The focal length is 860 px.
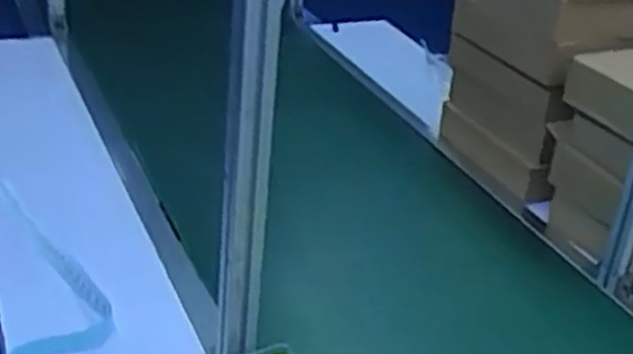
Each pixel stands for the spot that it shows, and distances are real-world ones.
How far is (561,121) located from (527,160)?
5.23 inches

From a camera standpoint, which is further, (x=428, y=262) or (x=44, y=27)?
(x=44, y=27)

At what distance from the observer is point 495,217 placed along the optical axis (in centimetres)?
174.7

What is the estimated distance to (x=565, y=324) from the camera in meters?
1.444

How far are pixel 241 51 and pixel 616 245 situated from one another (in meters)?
0.766

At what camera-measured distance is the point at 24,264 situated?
136.6 centimetres

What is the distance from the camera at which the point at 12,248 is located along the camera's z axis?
1386 mm

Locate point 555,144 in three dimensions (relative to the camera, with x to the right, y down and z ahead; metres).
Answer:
(0.444, -0.061, 1.591)

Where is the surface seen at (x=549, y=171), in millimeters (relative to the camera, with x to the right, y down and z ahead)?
(441, -11, 1615)

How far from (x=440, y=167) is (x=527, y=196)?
287mm

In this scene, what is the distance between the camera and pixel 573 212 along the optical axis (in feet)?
5.106

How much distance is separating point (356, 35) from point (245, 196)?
1.489m

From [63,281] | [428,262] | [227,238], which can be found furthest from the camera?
[428,262]

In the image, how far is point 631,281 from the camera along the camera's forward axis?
1.425 meters

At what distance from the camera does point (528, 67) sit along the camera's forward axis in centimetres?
165.3

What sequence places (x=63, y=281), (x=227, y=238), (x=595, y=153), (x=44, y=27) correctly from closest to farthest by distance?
(x=227, y=238) → (x=63, y=281) → (x=595, y=153) → (x=44, y=27)

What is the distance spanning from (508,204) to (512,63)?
0.282 meters

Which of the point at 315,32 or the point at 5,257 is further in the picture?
the point at 315,32

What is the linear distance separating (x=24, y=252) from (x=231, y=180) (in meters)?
0.468

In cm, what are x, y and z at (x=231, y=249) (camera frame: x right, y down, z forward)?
(-11.0, 9.4, 112.8)

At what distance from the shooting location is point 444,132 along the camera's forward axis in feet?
6.201

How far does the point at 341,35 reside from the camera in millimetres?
2568

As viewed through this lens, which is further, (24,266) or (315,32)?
(315,32)
